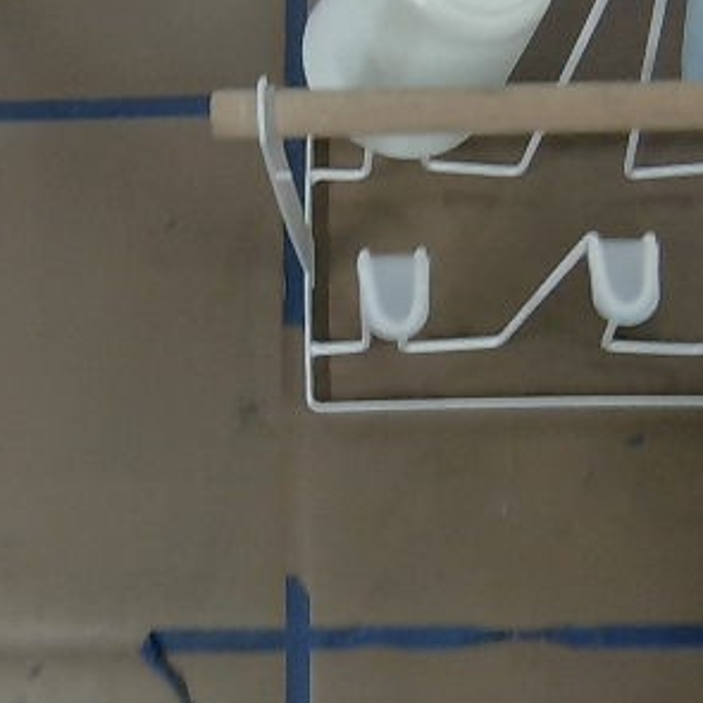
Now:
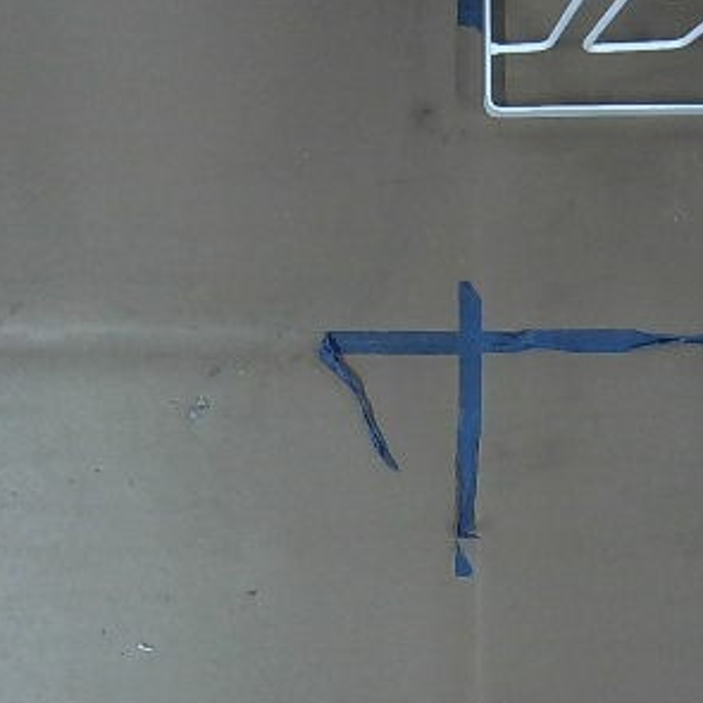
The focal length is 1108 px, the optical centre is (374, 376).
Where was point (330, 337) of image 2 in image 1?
[154, 635]
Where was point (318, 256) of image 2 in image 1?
[143, 552]
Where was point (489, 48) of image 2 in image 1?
[309, 349]
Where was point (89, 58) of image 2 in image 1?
out of view
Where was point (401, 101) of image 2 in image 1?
[229, 396]
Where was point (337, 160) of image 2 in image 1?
[164, 455]
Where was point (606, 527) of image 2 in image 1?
out of view
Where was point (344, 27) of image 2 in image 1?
[174, 326]
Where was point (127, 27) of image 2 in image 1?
out of view
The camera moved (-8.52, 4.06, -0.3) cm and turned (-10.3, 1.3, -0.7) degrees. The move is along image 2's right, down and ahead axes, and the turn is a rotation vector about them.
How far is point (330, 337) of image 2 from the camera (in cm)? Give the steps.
Same point in image 1: (154, 635)
Lens distortion: small
Without the rotation = (154, 635) rotated by (10.3, -1.3, 0.7) degrees = (132, 429)
Parallax in x = 132 - 330 = -198 px
Pixels from centre = 132 - 374 = -242 px
Depth = (focal length * move right - pixels from centre * move ahead) / parallax = (1108 * (-8.52) - (-242) * (-0.3)) / (-198) = (-9440.16 - 72.6) / (-198) = -9512.76 / (-198) = 48.0 cm
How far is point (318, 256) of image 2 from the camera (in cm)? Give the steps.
Same point in image 1: (143, 552)
Lens distortion: small
Without the rotation = (143, 552) rotated by (10.3, -1.3, 0.7) degrees = (119, 349)
Parallax in x = 119 - 318 = -199 px
Pixels from centre = 119 - 374 = -255 px
Depth = (focal length * move right - pixels from centre * move ahead) / parallax = (1108 * (-8.52) - (-255) * (-0.3)) / (-199) = (-9440.16 - 76.5) / (-199) = -9516.66 / (-199) = 47.8 cm
